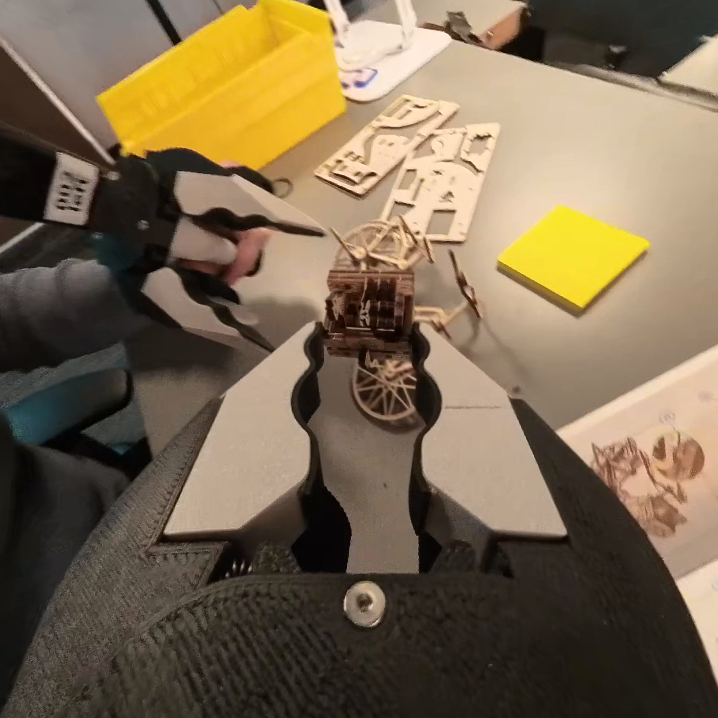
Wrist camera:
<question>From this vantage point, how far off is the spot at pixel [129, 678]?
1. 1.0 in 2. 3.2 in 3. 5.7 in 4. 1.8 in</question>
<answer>4.</answer>
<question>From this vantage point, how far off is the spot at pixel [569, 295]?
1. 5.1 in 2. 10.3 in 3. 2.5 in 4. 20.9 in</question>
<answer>2.</answer>
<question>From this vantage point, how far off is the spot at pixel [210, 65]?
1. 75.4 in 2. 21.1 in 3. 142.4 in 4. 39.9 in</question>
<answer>2.</answer>
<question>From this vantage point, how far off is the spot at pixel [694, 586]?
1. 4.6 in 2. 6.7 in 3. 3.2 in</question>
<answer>2.</answer>
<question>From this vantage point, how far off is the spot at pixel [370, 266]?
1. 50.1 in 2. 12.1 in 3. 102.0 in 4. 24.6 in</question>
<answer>2.</answer>
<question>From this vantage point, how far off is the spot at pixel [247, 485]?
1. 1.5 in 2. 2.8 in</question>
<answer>2.</answer>
